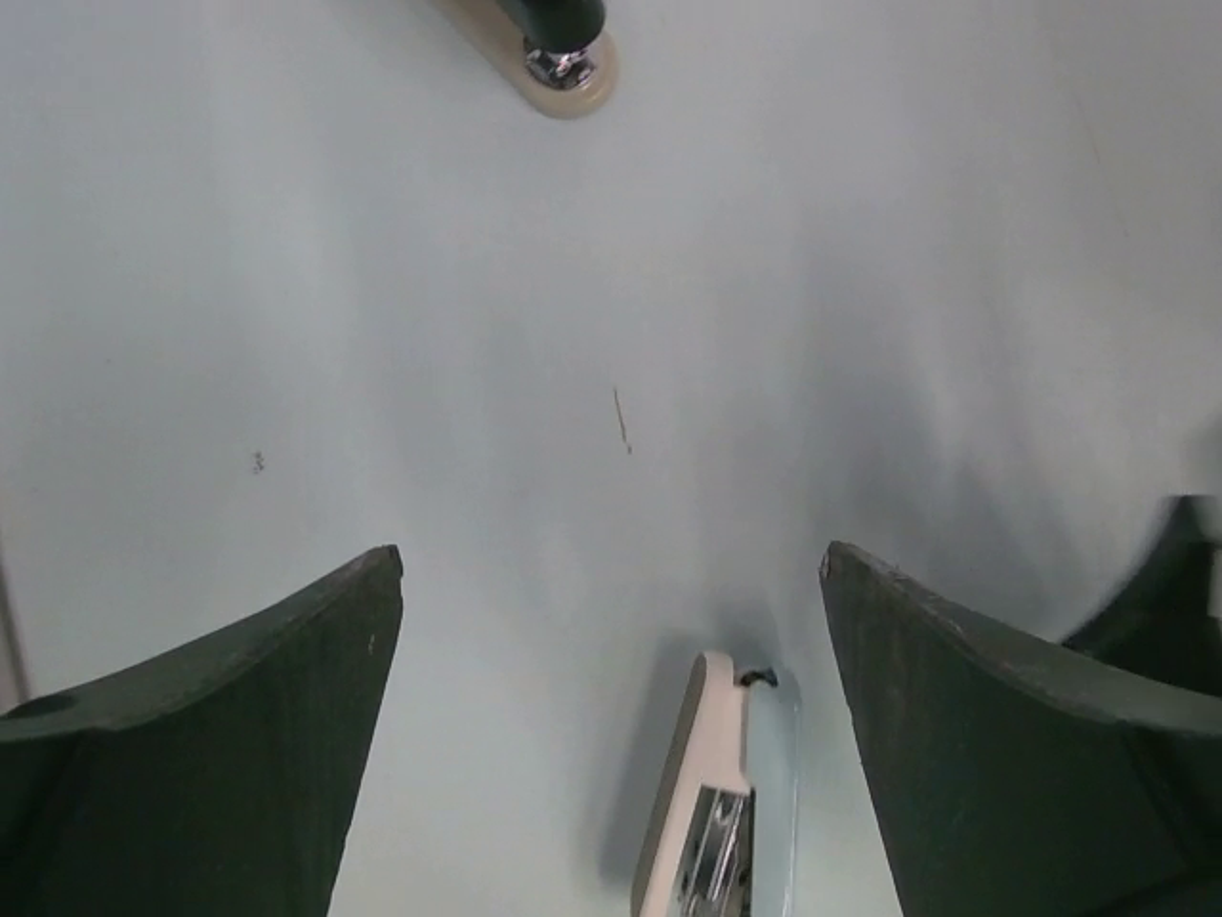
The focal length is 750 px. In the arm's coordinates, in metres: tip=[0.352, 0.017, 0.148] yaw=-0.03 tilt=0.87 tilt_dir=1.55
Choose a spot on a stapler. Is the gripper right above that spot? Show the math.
Stapler: pixel (718, 849)
Where the gripper would land: (616, 506)
Gap right in the picture: about 0.037 m
Gap up in the picture: about -0.123 m
Picture right, in the arm's axes = (cos(yaw), sin(yaw)) = (cos(-0.03), sin(-0.03)) = (1.000, -0.030)
Picture up, in the arm's axes = (-sin(yaw), cos(yaw)) = (0.030, 1.000)
Move = gap right * picture right + gap up * picture up = 0.037 * (1.000, -0.030) + (-0.123) * (0.030, 1.000) = (0.033, -0.124) m
Goal = tip + move = (0.352, 0.017) + (0.033, -0.124) = (0.385, -0.107) m
Length of the move = sqrt(0.033^2 + (-0.124)^2) = 0.128 m
Lined up (within 0.02 m)? 0.128 >= 0.02, so no
